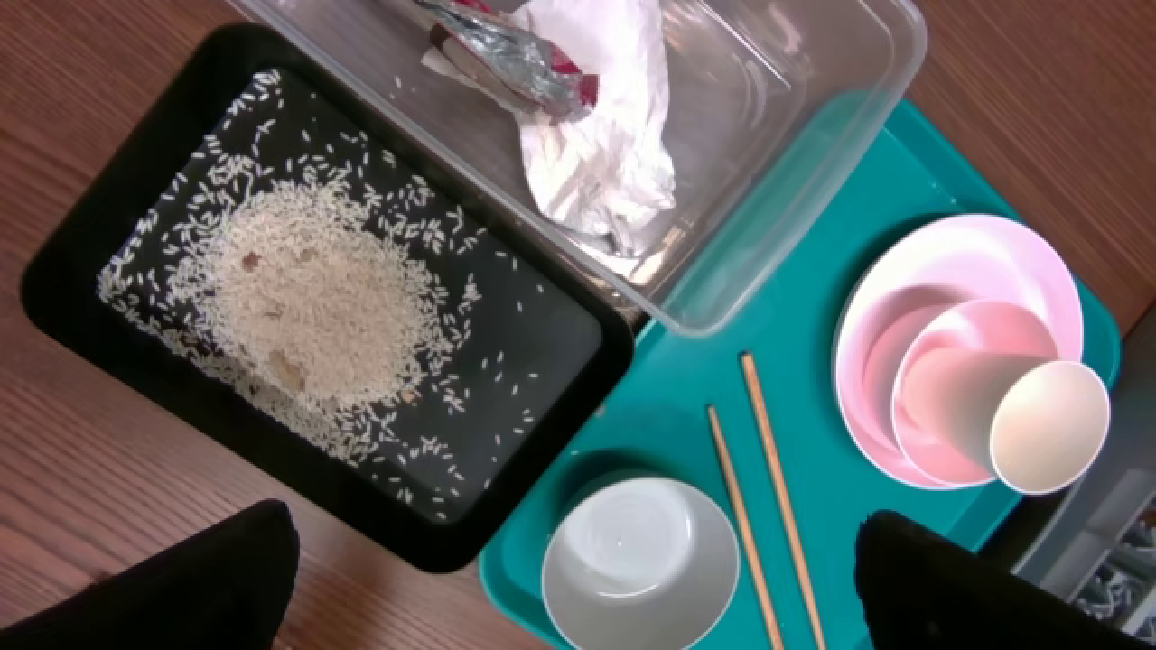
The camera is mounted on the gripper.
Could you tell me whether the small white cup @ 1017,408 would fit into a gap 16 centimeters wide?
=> Yep.
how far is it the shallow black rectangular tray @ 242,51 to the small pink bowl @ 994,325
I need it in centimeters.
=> I'd say 46.9 centimeters.
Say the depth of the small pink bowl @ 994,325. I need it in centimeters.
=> Looks like 36.7 centimeters.
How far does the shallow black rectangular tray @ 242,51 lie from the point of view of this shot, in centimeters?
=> About 31.2 centimeters.
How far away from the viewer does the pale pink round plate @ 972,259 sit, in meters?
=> Somewhere near 0.392 meters.
